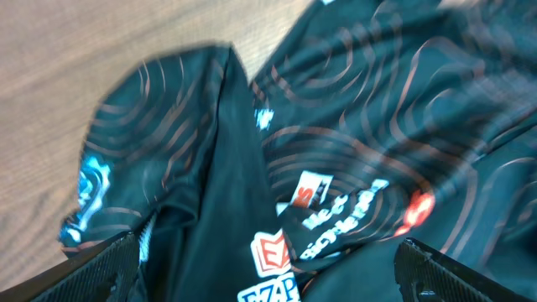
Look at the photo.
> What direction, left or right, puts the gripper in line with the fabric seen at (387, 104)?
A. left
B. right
B
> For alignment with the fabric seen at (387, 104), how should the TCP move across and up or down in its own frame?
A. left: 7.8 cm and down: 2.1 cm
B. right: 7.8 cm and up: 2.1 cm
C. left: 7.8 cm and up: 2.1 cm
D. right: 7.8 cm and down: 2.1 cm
B
